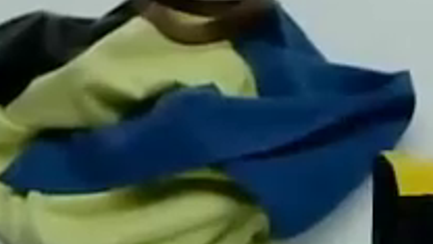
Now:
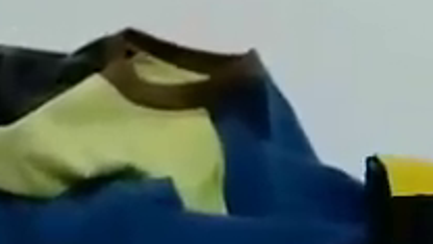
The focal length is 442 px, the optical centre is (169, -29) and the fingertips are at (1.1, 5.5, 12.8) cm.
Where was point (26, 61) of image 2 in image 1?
[64, 23]
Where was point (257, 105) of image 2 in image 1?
[272, 27]
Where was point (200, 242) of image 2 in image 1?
[250, 118]
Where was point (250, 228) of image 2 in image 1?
[286, 104]
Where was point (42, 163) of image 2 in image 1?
[98, 91]
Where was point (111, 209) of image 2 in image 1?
[167, 111]
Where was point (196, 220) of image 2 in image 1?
[242, 102]
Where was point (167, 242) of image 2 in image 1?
[222, 122]
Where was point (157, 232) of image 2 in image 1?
[211, 116]
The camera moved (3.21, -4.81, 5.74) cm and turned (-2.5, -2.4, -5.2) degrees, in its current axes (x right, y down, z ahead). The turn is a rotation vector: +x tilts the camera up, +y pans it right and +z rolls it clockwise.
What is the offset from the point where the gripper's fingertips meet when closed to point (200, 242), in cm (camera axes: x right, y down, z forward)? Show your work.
In image 1: (250, 118)
Lens distortion: too large to triangulate
Depth by eye ≈ 16.8 cm
Right of the camera ≈ 1.4 cm
Down from the camera ≈ 11.9 cm
From the fingertips = (right, down, depth) - fingertips = (1.4, 11.9, 16.8) - (1.1, 5.5, 12.8) = (0.3, 6.4, 4.0) cm
Between the fingers? no
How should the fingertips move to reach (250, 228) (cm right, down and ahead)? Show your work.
In image 1: (286, 104)
Lens distortion: too large to triangulate
Depth by eye ≈ 17.3 cm
Right of the camera ≈ 3.7 cm
Down from the camera ≈ 11.6 cm
From the fingertips = (right, down, depth) - fingertips = (3.7, 11.6, 17.3) - (1.1, 5.5, 12.8) = (2.6, 6.1, 4.5) cm
Between the fingers? no
